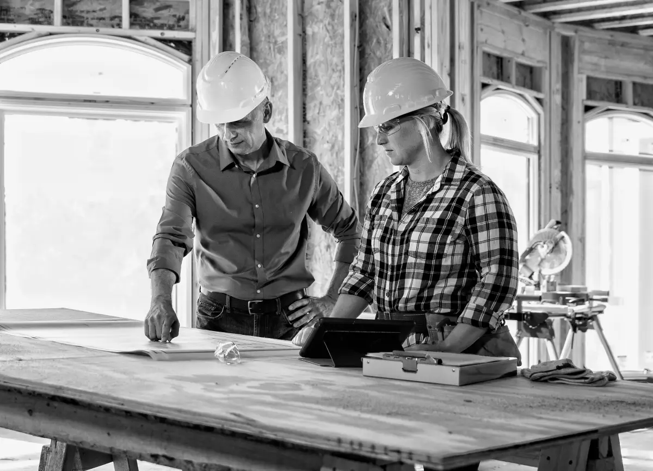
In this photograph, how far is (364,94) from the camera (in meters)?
2.61

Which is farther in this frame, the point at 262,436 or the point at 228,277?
the point at 228,277

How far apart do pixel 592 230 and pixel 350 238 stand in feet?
18.4

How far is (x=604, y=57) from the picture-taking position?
27.1ft

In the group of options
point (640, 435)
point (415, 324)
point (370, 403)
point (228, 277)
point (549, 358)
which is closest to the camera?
point (370, 403)

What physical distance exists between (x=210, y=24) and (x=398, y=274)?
4.16m

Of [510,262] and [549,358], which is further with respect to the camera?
[549,358]

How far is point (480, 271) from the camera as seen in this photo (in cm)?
228

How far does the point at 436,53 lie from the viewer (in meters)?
5.80

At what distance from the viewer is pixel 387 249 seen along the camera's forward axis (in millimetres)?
2459

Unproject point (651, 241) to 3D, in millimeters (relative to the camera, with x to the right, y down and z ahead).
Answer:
(3498, 64, 8781)

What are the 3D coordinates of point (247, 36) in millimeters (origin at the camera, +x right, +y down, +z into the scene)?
(-595, -1496, 6133)

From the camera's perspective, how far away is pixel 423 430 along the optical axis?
4.07 feet

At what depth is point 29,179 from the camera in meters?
6.00

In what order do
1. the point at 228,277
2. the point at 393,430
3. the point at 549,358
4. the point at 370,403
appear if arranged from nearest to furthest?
the point at 393,430 < the point at 370,403 < the point at 228,277 < the point at 549,358

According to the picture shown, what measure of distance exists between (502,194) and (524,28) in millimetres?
5643

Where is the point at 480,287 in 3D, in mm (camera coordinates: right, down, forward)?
(419, 140, 2215)

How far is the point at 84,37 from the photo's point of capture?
5.93 metres

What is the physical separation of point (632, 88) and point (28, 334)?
24.1 ft

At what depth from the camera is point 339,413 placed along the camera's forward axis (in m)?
1.37

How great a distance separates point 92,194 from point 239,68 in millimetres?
3240

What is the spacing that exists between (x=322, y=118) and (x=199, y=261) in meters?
2.99
